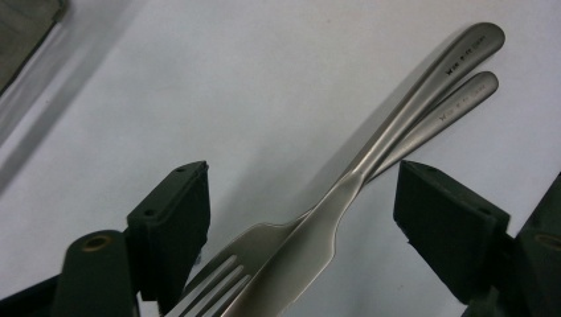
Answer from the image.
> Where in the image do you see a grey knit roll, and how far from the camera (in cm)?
This photo doesn't show any grey knit roll.
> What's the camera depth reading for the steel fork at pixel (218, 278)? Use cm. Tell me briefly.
Close to 13.7 centimetres.
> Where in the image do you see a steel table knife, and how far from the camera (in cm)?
(369, 159), 14.2 centimetres
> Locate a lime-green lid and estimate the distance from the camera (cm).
The camera can't see the lime-green lid from here.
